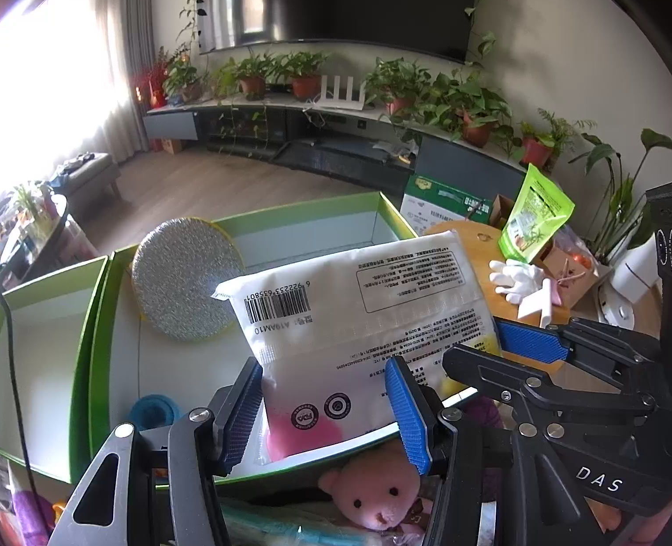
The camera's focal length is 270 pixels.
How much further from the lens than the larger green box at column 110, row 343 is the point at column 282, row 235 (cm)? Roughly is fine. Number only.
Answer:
10
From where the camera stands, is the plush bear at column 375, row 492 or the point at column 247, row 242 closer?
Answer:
plush bear at column 375, row 492
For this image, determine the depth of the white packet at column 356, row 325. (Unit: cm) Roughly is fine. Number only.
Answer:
12
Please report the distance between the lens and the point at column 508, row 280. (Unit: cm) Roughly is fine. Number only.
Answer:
43
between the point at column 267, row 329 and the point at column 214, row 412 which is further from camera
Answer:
point at column 267, row 329
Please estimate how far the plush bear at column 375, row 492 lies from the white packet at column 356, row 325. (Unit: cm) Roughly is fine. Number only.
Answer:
10
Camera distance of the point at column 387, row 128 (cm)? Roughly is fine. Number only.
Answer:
129
